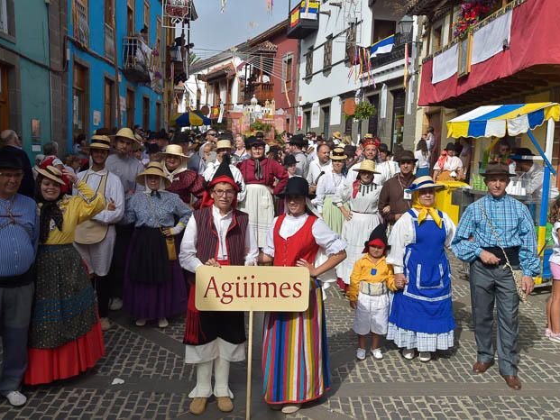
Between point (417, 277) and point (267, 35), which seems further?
point (267, 35)

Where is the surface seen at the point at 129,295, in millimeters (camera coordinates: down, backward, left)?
(944, -5718, 1669)

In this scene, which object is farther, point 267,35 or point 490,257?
point 267,35

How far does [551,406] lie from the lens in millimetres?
4225

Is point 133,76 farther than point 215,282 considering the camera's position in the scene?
Yes

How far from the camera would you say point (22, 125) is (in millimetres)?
10935

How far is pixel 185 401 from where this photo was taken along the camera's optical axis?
4114 millimetres

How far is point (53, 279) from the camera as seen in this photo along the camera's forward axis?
4068mm

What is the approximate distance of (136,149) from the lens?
7.49m

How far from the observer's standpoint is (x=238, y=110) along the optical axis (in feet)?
111

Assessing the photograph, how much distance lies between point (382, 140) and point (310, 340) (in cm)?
1856

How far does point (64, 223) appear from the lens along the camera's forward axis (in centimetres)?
417

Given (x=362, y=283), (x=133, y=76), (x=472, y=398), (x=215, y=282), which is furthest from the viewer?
(x=133, y=76)

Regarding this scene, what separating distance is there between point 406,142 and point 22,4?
13364 millimetres

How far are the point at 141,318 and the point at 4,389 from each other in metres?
1.85

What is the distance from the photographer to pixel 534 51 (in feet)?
31.2

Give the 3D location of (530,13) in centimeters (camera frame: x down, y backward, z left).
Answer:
(-367, -977, -469)

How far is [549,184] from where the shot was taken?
7.38 m

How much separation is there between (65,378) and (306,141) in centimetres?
1208

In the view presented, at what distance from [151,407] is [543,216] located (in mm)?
5983

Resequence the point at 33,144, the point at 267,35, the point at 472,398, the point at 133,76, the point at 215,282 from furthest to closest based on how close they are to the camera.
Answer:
the point at 267,35 → the point at 133,76 → the point at 33,144 → the point at 472,398 → the point at 215,282

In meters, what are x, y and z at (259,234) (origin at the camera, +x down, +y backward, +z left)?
(0.35, -7.41, 0.30)

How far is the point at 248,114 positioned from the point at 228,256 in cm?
2831
